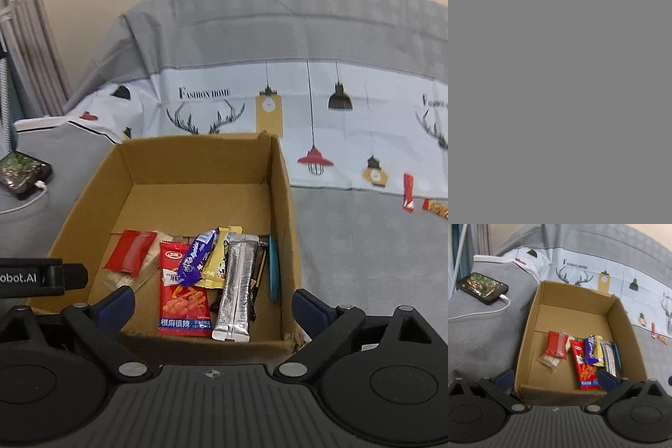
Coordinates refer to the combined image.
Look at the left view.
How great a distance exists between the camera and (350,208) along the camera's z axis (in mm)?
471

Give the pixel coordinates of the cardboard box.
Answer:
[283,208]

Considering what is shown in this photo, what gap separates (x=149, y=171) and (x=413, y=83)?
0.655 meters

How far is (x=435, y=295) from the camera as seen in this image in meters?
0.319

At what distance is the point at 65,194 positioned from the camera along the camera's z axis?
1.222ft

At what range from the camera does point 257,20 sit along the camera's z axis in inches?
20.50

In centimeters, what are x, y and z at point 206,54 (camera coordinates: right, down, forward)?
(-3.9, -41.6, 57.3)

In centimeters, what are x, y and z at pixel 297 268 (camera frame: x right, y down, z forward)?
(6.8, 4.1, 24.7)

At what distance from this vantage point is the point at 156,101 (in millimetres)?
626

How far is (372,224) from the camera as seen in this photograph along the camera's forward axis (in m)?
0.437

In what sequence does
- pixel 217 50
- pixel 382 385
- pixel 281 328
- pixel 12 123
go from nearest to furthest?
pixel 382 385 < pixel 281 328 < pixel 217 50 < pixel 12 123

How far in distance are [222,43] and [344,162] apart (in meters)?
0.402

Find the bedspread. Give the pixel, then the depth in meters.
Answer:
[379,245], 0.403 meters

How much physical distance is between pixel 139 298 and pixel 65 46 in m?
1.044

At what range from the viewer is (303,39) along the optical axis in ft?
1.691

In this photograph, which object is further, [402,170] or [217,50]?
[217,50]

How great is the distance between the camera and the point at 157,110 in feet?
2.068

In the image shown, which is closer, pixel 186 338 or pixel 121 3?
pixel 186 338

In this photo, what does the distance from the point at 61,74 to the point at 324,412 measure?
121.9 cm
